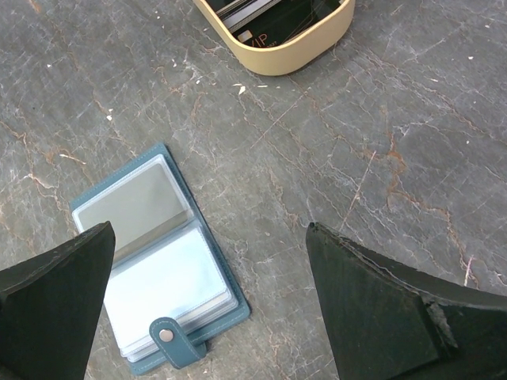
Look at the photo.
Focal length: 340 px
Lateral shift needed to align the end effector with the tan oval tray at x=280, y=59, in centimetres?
right: 5.1 centimetres
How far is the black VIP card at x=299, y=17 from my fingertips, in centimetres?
21.0 centimetres
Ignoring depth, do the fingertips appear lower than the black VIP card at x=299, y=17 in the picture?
yes
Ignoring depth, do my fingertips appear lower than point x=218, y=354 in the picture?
no
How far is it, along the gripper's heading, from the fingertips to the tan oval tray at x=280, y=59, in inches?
6.0 inches
